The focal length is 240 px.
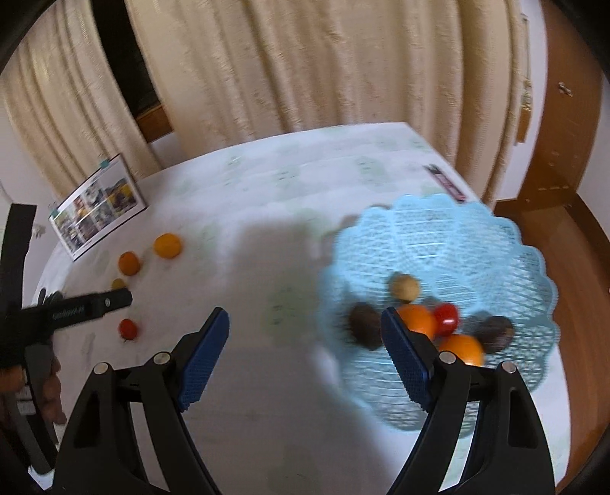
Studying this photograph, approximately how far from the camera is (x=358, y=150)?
38.2 centimetres

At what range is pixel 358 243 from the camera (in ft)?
0.66

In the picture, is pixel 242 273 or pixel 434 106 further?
pixel 434 106

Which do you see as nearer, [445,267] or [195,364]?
[195,364]

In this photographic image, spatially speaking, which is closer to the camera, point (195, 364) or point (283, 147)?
point (195, 364)

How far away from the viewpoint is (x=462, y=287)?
0.626 feet

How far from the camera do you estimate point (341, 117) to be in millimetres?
582

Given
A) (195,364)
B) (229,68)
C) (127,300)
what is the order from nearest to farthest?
(195,364) → (127,300) → (229,68)

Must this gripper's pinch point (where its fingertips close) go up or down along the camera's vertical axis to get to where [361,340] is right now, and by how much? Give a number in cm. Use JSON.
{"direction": "down", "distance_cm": 2.7}

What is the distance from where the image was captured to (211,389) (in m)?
0.18

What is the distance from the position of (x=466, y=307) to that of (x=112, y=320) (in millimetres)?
447

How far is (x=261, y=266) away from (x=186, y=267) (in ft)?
0.37

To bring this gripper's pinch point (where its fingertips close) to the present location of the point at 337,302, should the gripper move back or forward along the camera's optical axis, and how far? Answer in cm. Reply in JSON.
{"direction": "forward", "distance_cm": 4.1}

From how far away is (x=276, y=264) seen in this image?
0.26m

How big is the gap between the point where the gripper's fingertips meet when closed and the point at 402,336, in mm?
59

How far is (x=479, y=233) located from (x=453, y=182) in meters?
0.14

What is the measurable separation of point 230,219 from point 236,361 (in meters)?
0.20

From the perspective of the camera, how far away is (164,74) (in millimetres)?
421

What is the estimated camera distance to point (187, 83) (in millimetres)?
487

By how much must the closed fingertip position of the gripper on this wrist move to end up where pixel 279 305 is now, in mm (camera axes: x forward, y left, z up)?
(97, 24, -19)

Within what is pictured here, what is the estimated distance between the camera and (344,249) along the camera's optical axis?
0.633 feet

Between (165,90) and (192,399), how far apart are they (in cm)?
71.8

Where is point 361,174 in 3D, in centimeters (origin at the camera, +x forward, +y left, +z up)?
(33.7, -8.9, 11.5)

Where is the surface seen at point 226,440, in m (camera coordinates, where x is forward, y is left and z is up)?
(0.146, 0.067, -0.168)

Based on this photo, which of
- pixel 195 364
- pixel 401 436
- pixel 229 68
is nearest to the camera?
pixel 195 364

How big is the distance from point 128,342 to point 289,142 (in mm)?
445

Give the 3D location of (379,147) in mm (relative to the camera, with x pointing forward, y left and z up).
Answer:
(380, -140, 186)
